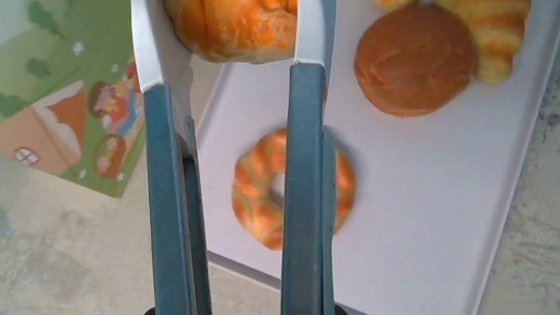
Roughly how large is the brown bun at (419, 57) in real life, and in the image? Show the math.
Physical size: about 9.5 cm
Opposite edges: (361, 87), (469, 32)
Size in the image = sqrt((469 - 361)^2 + (87 - 32)^2) = 121 px
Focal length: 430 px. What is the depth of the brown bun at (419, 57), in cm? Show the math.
Distance from the camera = focal length * physical size / size in the image = 430 * 9.5 / 121 = 33.8 cm
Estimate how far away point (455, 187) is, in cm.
35.8
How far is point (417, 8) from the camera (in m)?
0.359
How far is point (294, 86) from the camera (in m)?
0.088
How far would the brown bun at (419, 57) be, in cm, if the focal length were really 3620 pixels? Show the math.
Distance from the camera = focal length * physical size / size in the image = 3620 * 9.5 / 121 = 284.2 cm
